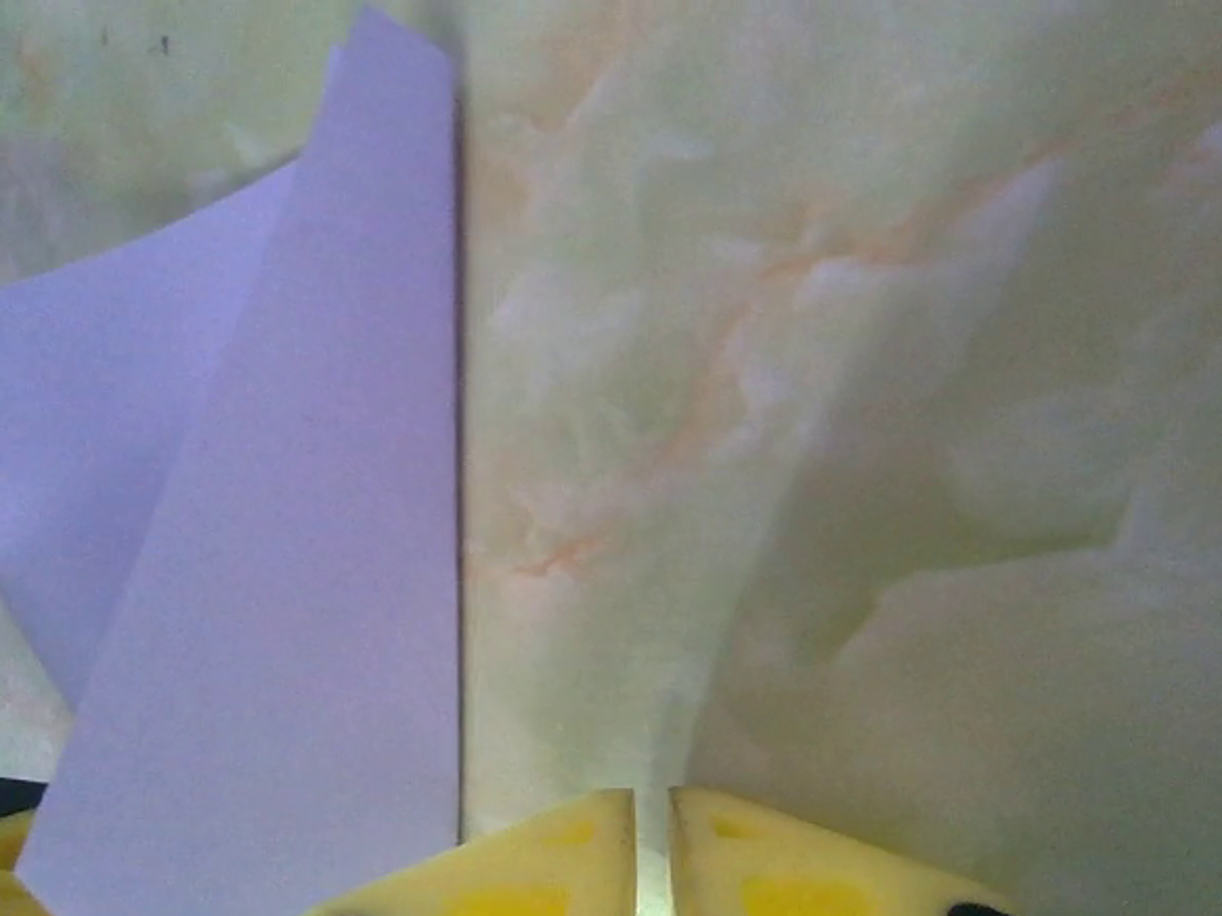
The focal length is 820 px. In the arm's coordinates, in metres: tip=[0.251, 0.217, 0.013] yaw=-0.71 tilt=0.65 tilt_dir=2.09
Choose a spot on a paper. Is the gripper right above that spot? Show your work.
Paper: pixel (260, 764)
Where the gripper would land: (664, 813)
Error right in the picture ≈ -0.047 m
Error up in the picture ≈ 0.002 m
Picture right, in the arm's axes = (cos(yaw), sin(yaw)) = (cos(-0.71), sin(-0.71)) = (0.758, -0.652)
Picture up, in the arm's axes = (-sin(yaw), cos(yaw)) = (0.652, 0.758)
Move = error right · picture right + error up · picture up = -0.047 · (0.758, -0.652) + 0.002 · (0.652, 0.758) = (-0.034, 0.032) m
Target = tip + move = (0.251, 0.217) + (-0.034, 0.032) = (0.217, 0.249) m
Length of the move = √((-0.034)² + 0.032²) = 0.047 m
Lined up (within 0.02 m)? 0.047 ≥ 0.02, so no
